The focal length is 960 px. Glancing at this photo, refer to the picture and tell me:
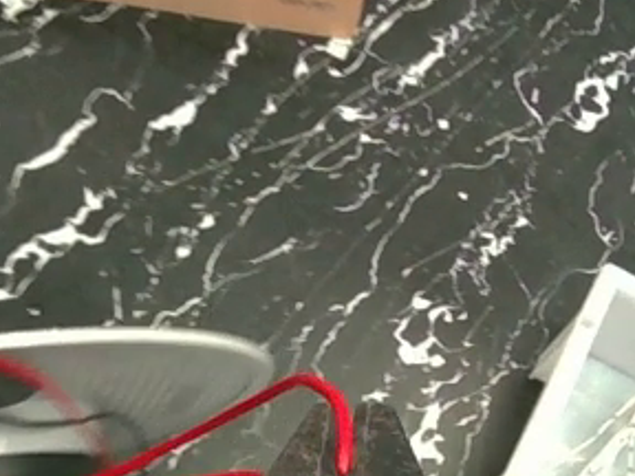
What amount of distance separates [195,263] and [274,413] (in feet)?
0.307

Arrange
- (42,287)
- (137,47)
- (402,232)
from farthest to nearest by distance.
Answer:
(137,47)
(402,232)
(42,287)

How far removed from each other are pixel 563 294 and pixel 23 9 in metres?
0.354

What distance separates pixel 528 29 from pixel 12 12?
1.026 feet

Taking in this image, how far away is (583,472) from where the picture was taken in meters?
0.476

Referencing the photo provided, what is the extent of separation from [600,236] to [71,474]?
366mm

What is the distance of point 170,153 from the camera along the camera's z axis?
21.65 inches

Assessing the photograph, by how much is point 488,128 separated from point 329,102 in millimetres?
97

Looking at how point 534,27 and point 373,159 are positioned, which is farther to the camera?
point 534,27

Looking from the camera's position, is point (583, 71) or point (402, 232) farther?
point (583, 71)

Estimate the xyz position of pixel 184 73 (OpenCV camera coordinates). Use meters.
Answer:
(-0.076, -0.094, 0.574)

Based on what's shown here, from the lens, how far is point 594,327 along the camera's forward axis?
439mm

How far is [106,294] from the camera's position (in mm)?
509

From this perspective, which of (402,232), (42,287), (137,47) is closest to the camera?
(42,287)

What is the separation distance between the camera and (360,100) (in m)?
0.577

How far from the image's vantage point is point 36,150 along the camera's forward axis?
0.542 meters

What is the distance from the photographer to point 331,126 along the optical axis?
0.567 metres

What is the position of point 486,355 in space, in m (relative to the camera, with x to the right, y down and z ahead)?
(0.092, 0.064, 0.511)

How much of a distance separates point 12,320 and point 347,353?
0.172 meters

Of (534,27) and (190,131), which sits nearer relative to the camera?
(190,131)

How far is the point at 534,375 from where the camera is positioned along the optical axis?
1.643 ft

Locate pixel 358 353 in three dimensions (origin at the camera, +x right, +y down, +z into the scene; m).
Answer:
(0.022, 0.062, 0.506)

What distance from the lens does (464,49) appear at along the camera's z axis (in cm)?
60.1
